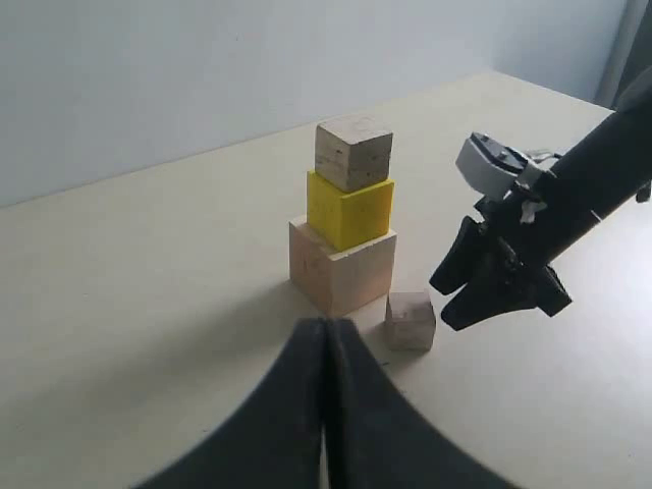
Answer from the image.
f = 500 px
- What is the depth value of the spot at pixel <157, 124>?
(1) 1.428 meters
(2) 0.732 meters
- 2
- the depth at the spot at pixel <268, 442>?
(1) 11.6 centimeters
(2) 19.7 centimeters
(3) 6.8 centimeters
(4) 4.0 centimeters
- 3
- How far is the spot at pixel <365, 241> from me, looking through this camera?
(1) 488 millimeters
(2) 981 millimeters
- 1
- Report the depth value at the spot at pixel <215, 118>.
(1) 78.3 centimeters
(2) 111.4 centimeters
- 1
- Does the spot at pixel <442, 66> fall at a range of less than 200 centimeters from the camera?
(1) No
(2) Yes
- 2
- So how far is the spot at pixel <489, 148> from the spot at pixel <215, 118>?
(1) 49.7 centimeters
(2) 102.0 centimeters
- 1
